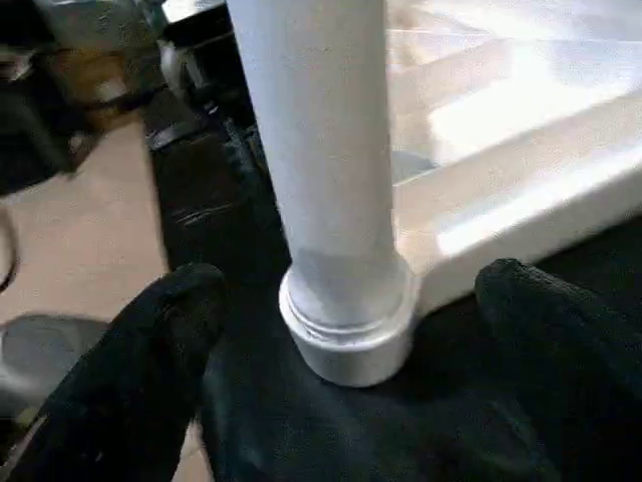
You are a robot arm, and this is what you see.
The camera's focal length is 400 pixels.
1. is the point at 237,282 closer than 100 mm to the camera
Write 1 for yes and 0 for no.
0
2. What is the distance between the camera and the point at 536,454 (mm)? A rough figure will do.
144 mm
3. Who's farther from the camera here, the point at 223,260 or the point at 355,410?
The point at 223,260
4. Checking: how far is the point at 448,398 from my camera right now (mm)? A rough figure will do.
163 mm
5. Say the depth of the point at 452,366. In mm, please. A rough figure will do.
173 mm
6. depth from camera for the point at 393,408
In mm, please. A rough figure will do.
163 mm
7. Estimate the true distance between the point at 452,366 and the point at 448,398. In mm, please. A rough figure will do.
15 mm
